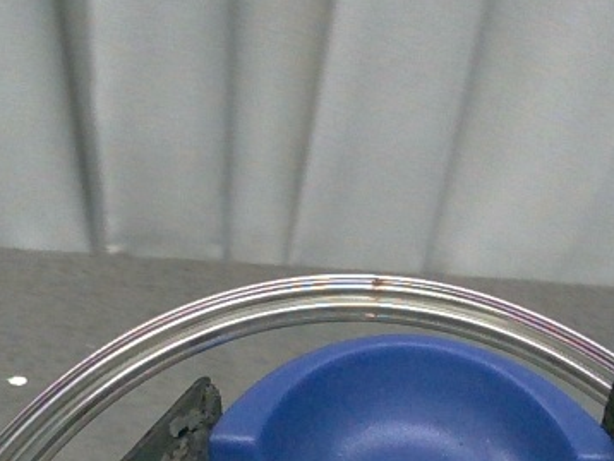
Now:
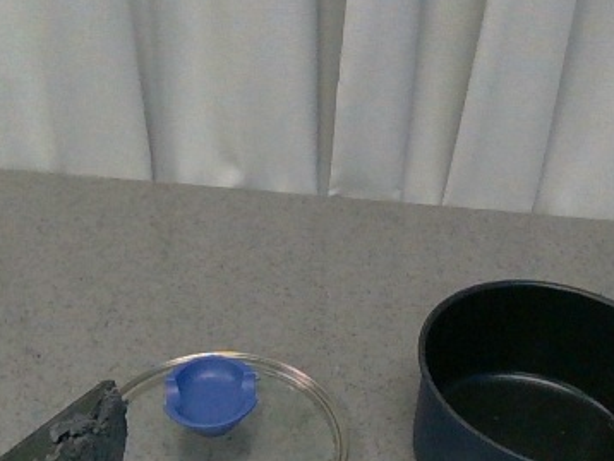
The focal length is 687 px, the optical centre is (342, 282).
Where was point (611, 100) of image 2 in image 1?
[543, 113]
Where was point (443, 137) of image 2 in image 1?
[284, 166]
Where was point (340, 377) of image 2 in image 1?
out of view
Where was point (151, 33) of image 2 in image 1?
out of view
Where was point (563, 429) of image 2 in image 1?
out of view
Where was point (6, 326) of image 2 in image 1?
out of view
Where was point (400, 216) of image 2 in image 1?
[220, 291]
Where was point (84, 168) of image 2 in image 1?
out of view
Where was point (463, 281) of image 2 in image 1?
hidden
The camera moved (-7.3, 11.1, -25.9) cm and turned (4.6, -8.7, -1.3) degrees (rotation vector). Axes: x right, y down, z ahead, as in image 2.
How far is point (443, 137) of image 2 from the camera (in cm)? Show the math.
Same point in image 1: (284, 166)
Lens distortion: small
Corrected for the turn = (284, 166) rotated by (-4.6, 8.7, 1.3) degrees = (391, 222)
Disparity in y = 222 - 137 = 85 px
Pixels from centre = 222 - 282 = -60 px
Depth = (focal length * move down - pixels from centre * move ahead) / disparity = (687 * 11.1 - (-60) * (-25.9)) / 85 = (7625.7 - 1554) / 85 = 6071.7 / 85 = 71.4 cm
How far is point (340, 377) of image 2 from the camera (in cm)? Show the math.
Same point in image 1: out of view, so can't triangulate
Depth ≈ 50.7 cm
